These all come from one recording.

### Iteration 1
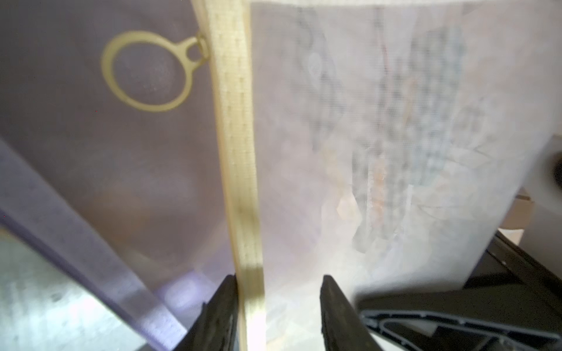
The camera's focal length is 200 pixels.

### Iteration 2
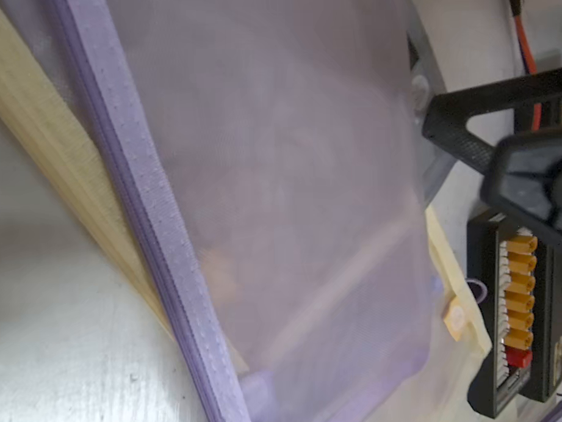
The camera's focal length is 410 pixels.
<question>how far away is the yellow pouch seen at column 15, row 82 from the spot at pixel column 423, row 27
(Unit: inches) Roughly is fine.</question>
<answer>8 in</answer>
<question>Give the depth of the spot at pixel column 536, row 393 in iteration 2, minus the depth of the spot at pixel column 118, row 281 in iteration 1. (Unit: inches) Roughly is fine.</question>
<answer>12 in</answer>
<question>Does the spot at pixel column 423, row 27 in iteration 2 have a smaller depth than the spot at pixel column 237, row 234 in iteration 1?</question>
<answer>no</answer>
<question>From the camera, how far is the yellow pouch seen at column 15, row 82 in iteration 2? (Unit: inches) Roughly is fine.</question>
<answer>4 in</answer>
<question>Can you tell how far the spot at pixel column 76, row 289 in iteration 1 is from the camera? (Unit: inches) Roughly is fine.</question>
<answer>3 in</answer>
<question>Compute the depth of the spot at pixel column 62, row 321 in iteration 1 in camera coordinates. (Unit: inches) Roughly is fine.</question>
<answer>3 in</answer>
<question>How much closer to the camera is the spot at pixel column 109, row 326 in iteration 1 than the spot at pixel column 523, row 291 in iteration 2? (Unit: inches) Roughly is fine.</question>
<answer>9 in</answer>
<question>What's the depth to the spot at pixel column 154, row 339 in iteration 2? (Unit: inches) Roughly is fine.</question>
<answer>6 in</answer>
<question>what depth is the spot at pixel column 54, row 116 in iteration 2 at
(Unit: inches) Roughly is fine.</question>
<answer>4 in</answer>
